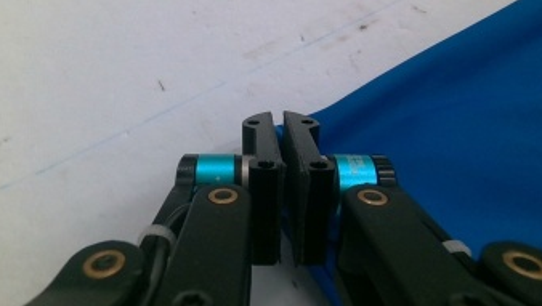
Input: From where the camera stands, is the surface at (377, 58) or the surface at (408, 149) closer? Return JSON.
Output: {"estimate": "surface at (408, 149)"}
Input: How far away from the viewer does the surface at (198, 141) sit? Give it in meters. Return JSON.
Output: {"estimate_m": 0.128}
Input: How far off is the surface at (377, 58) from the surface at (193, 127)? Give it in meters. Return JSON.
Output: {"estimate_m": 0.086}
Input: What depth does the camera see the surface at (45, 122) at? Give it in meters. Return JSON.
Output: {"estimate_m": 0.125}
